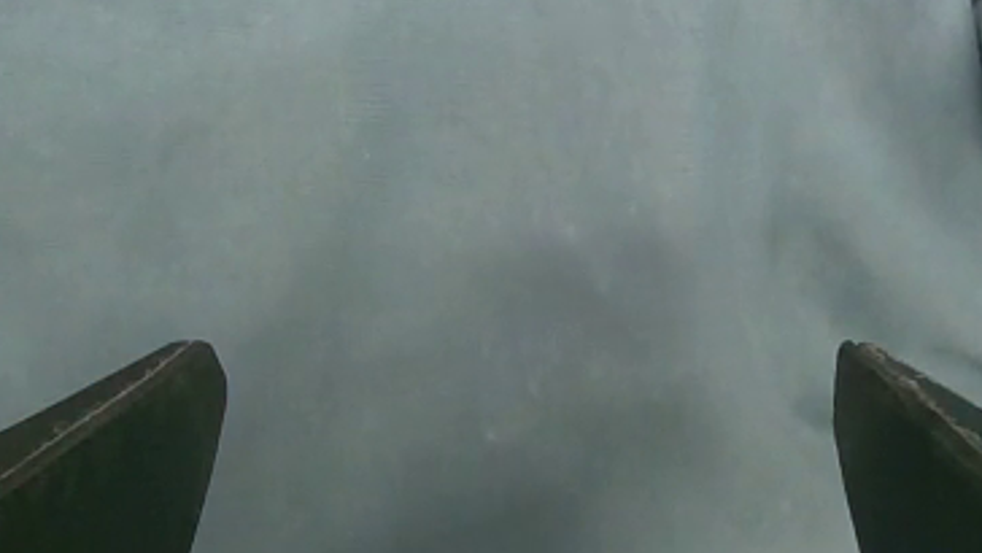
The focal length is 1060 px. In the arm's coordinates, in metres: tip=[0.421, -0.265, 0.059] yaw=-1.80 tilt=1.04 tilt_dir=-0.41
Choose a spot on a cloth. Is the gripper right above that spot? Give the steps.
Cloth: at (524, 9)
Going straight down, the gripper lands at: (458, 371)
Gap right in the picture: about 0.012 m
Gap up in the picture: about 0.069 m
Picture right, in the arm's axes = (cos(yaw), sin(yaw)) = (cos(-1.80), sin(-1.80)) = (-0.227, -0.974)
Picture up, in the arm's axes = (-sin(yaw), cos(yaw)) = (0.974, -0.227)
Move = gap right * picture right + gap up * picture up = 0.012 * (-0.227, -0.974) + 0.069 * (0.974, -0.227) = (0.064, -0.027) m
Target = tip + move = (0.421, -0.265) + (0.064, -0.027) = (0.485, -0.292) m
Distance to move = sqrt(0.064^2 + (-0.027)^2) = 0.069 m
Lined up (within 0.02 m)? 0.069 >= 0.02, so no
